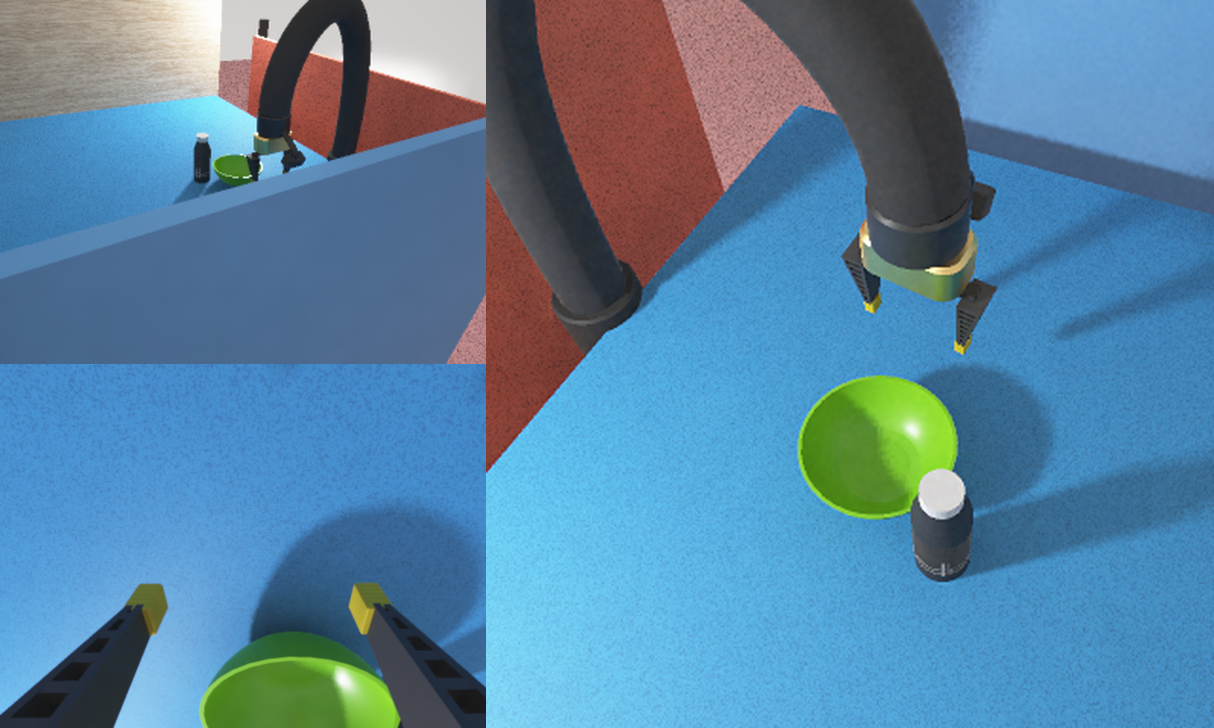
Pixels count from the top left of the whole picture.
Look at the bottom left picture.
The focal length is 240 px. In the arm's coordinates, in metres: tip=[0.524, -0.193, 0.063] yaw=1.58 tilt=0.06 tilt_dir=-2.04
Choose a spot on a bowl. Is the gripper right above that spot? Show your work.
Bowl: pixel (296, 687)
Where the gripper would land: (263, 538)
Gap right in the picture ≈ 0.030 m
Gap up in the picture ≈ -0.142 m
Picture right, in the arm's axes = (cos(yaw), sin(yaw)) = (cos(1.58), sin(1.58)) = (-0.009, 1.000)
Picture up, in the arm's axes = (-sin(yaw), cos(yaw)) = (-1.000, -0.009)
Move = gap right * picture right + gap up * picture up = 0.030 * (-0.009, 1.000) + (-0.142) * (-1.000, -0.009) = (0.142, 0.031) m
Target = tip + move = (0.524, -0.193) + (0.142, 0.031) = (0.666, -0.162) m
Distance to move = sqrt(0.142^2 + 0.031^2) = 0.145 m
Lined up (within 0.02 m)? 0.145 >= 0.02, so no
